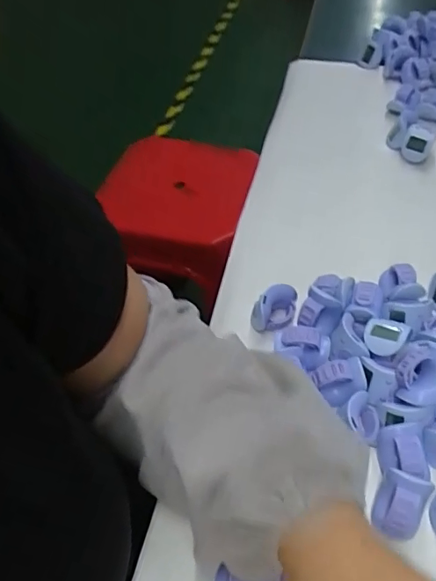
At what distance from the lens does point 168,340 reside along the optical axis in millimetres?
308

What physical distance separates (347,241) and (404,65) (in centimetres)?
32.0

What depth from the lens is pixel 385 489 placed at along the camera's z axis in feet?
0.898

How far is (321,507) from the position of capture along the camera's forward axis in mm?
204

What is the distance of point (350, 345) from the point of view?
351mm

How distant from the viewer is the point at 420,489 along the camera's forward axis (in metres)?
0.263

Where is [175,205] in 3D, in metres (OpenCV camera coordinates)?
(-0.078, -0.156, 1.005)

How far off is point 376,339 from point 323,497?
0.546 feet

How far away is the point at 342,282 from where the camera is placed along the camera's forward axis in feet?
1.276

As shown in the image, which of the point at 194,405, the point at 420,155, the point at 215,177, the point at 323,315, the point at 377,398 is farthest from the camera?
the point at 215,177

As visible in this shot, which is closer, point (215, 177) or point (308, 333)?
point (308, 333)

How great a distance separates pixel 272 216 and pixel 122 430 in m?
0.702

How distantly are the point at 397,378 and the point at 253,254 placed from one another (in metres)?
0.655

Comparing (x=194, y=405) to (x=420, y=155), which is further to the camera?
(x=420, y=155)

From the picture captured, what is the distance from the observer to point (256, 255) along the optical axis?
3.139 feet

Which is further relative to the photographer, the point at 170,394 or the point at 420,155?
the point at 420,155

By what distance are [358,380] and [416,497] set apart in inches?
3.46

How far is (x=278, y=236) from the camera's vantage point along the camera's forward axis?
95.3 centimetres

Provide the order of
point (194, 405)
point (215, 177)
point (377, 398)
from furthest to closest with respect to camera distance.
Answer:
point (215, 177)
point (377, 398)
point (194, 405)

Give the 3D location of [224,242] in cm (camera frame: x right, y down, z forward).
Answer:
(1.5, -8.0, 90.8)

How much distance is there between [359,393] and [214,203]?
0.675 meters

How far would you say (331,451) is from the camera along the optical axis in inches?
8.81

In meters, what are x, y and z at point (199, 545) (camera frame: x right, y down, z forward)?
(-0.009, 0.124, 0.229)
